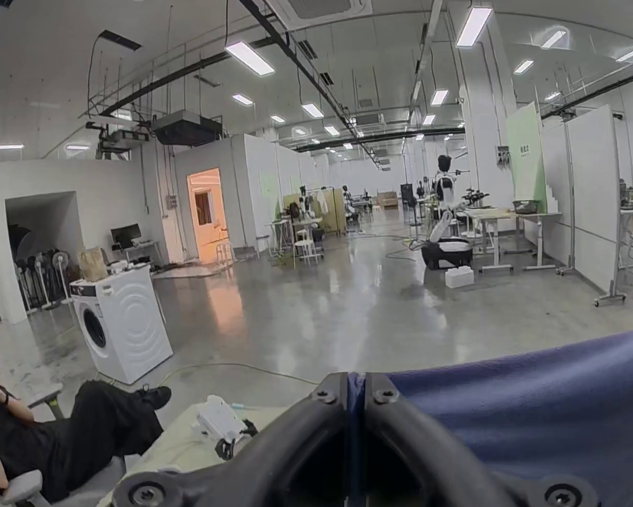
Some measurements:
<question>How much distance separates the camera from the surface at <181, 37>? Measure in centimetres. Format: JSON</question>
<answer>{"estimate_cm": 424.4}</answer>
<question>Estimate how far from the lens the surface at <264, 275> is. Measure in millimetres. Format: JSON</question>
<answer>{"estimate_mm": 5034}</answer>
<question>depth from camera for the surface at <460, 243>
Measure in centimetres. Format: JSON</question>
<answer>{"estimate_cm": 355.0}</answer>
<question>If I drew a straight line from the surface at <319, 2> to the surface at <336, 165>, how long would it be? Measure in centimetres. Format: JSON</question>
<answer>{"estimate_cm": 482.5}</answer>
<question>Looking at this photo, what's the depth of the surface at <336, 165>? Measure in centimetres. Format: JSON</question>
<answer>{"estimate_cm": 706.1}</answer>
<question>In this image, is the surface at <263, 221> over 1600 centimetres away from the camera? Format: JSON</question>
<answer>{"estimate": false}</answer>
